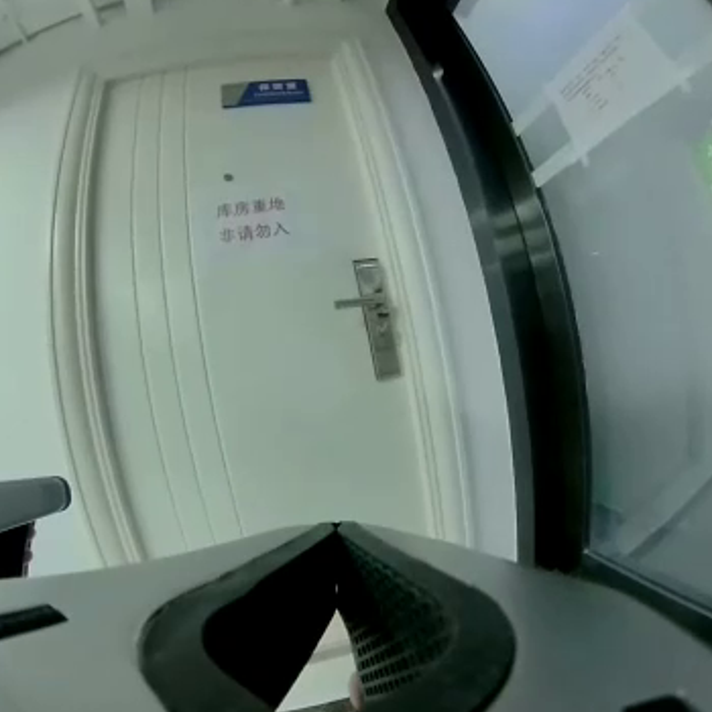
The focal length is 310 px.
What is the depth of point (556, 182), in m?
0.641
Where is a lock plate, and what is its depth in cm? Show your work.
Location: (375, 314)
Endpoints: (353, 262), (383, 378)
Apparent size = sqrt((383 - 353)^2 + (378 - 262)^2) = 120 px
True size: about 33.0 cm
Depth = focal length * true size / apparent size = 310 * 33.0 / 120 = 85.2 cm
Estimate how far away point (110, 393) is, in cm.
69.1
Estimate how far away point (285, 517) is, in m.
0.767
